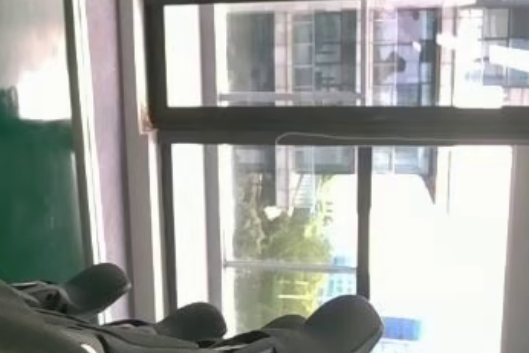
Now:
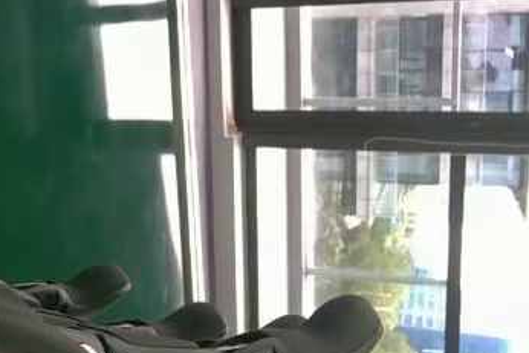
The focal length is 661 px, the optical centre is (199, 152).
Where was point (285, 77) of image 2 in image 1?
[200, 73]
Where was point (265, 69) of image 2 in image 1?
[180, 65]
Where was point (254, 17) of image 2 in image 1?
[167, 14]
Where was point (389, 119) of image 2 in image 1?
[301, 114]
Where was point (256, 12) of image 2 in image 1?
[169, 9]
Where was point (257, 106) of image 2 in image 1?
[172, 102]
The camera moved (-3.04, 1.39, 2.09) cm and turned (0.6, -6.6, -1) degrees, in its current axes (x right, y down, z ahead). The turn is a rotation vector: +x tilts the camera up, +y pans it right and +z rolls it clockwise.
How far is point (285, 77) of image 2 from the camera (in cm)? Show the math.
Match in image 1: (200, 73)
Lens distortion: small
Without the rotation = (200, 73) rotated by (-0.6, 6.6, 1) degrees = (278, 80)
Disparity in x = 278 - 285 = -7 px, too small to triangulate
Estimated depth ≈ 304.2 cm
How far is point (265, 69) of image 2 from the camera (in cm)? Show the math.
Match in image 1: (180, 65)
Lens distortion: small
Without the rotation = (180, 65) rotated by (-0.6, 6.6, 1) degrees = (258, 72)
Disparity in x = 258 - 265 = -7 px, too small to triangulate
Estimated depth ≈ 303.1 cm
